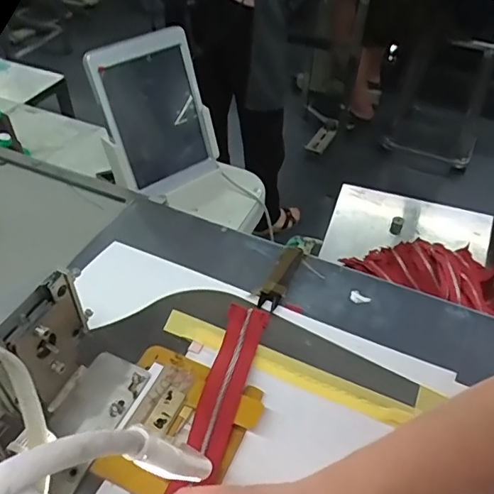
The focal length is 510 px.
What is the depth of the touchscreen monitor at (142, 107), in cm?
72.9
